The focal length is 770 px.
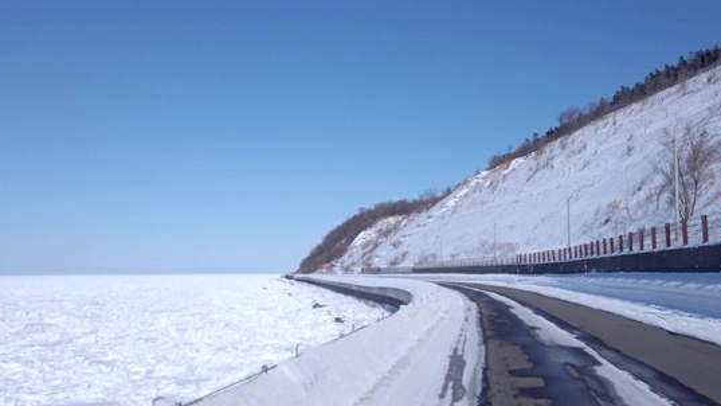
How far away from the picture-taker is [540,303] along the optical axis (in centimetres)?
3274

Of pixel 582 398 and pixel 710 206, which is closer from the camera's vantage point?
pixel 582 398

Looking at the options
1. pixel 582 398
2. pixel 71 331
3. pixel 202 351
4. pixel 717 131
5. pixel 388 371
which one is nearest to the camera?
pixel 582 398

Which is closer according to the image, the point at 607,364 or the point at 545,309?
the point at 607,364

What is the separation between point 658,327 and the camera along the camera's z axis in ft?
64.4

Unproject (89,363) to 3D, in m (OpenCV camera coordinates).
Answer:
(-5.64, 3.34, 16.19)

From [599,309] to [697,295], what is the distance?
3724 millimetres

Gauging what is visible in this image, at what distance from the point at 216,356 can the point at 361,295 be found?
33.1 meters

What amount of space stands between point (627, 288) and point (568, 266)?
1794 cm

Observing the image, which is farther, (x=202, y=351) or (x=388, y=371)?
(x=202, y=351)

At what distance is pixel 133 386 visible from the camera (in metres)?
12.8

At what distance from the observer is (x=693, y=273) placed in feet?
91.7

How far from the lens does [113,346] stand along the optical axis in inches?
793

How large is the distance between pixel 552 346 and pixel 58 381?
9.41 meters

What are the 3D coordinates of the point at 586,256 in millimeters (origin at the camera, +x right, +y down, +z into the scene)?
(16195, 3808, 54792)

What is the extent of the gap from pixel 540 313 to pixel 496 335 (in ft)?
26.2

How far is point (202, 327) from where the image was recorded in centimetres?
2647

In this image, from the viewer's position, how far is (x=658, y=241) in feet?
161

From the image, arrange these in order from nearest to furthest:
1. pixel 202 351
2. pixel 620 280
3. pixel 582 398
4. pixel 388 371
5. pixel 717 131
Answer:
pixel 582 398 → pixel 388 371 → pixel 202 351 → pixel 620 280 → pixel 717 131

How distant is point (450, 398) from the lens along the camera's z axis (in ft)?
31.4

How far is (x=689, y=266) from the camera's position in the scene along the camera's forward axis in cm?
2868

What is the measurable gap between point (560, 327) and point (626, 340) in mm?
3951

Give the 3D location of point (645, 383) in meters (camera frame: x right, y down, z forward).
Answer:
(3.88, 2.46, 10.34)
